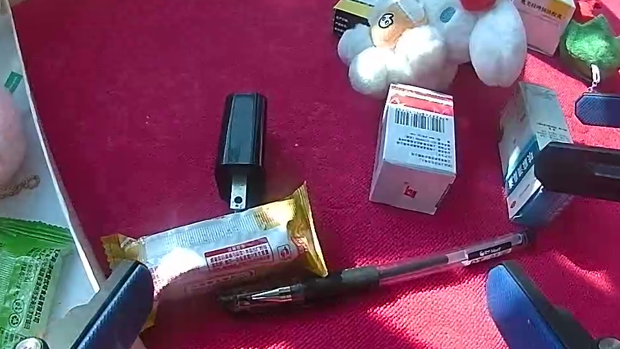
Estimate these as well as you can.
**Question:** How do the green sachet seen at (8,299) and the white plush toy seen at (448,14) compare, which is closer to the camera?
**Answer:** It's the green sachet.

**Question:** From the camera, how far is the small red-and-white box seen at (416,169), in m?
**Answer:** 0.16 m or so.

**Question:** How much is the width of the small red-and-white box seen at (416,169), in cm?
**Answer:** Approximately 3 cm.

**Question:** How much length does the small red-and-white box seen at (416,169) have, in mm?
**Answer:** I'd put the small red-and-white box seen at (416,169) at 56 mm.

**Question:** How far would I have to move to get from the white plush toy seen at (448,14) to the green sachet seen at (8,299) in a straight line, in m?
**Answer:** Estimated: 0.24 m.

